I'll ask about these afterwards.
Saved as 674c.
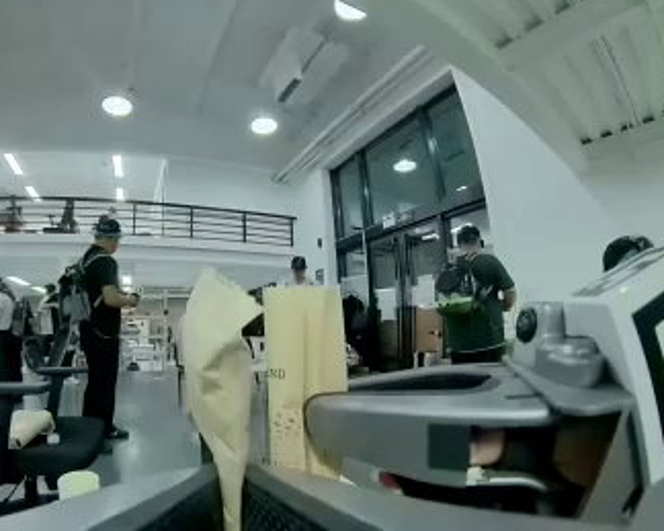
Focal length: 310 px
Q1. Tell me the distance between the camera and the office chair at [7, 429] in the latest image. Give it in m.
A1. 0.48 meters

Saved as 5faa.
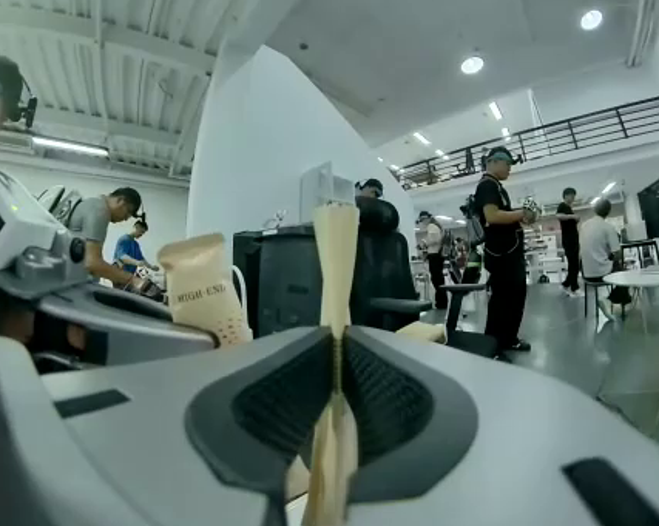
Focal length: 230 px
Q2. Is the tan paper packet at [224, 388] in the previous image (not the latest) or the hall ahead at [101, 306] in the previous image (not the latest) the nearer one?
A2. the tan paper packet

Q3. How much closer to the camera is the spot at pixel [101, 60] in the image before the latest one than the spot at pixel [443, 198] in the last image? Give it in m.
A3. 1.69 meters

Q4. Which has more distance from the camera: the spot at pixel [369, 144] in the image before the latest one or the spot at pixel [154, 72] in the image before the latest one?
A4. the spot at pixel [369, 144] in the image before the latest one

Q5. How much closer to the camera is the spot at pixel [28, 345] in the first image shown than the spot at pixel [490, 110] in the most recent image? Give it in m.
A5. 2.53 meters

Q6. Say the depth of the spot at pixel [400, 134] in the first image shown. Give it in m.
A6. 5.91 meters

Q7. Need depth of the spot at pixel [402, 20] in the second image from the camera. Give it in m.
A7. 3.12 meters

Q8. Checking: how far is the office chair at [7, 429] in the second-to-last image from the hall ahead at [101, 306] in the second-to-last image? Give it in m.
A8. 1.34 meters

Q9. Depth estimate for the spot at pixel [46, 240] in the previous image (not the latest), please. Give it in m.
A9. 4.29 meters

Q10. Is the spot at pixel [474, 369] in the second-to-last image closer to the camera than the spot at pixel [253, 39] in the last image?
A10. yes

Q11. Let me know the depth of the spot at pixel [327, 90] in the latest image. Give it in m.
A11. 5.40 meters

